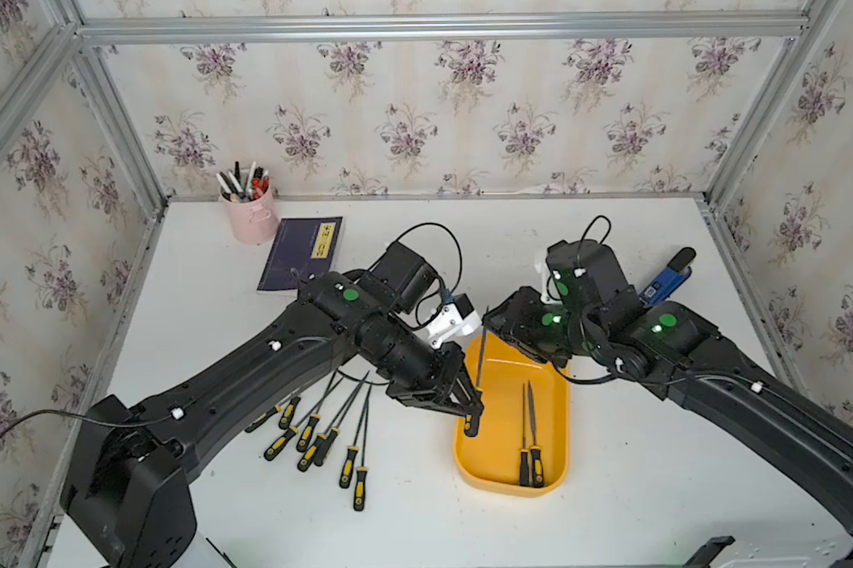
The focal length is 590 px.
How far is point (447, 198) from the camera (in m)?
1.27
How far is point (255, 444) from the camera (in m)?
0.90
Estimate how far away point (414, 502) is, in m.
0.85
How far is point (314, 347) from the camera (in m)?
0.53
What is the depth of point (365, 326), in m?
0.57
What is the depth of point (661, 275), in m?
1.06
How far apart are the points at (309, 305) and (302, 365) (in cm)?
6.3
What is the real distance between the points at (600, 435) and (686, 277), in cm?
38.1
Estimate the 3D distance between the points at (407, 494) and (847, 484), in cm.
56.7
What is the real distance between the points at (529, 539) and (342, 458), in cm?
28.8
